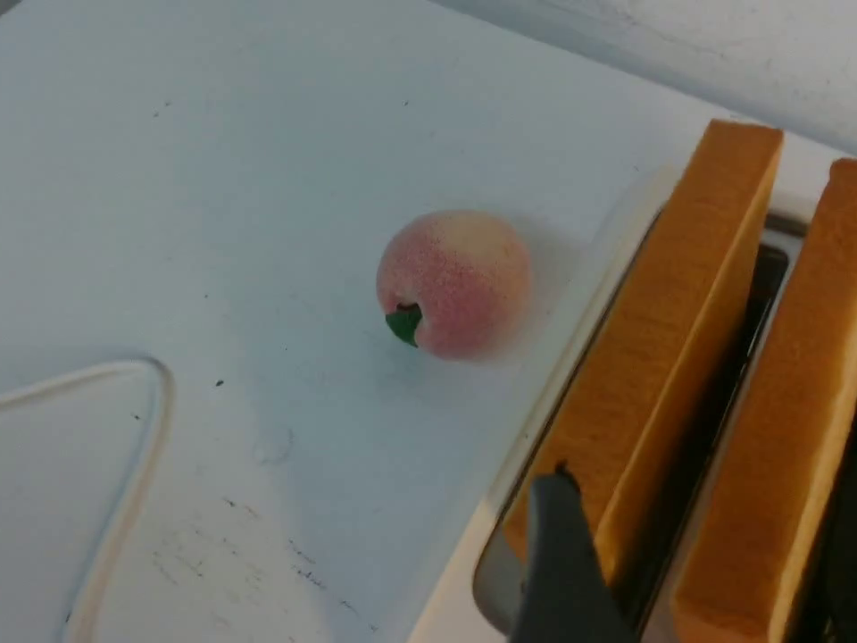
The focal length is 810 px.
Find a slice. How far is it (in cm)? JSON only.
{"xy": [732, 604], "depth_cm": 14.9}
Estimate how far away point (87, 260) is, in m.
0.53
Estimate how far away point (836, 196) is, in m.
0.20
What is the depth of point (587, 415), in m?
0.17
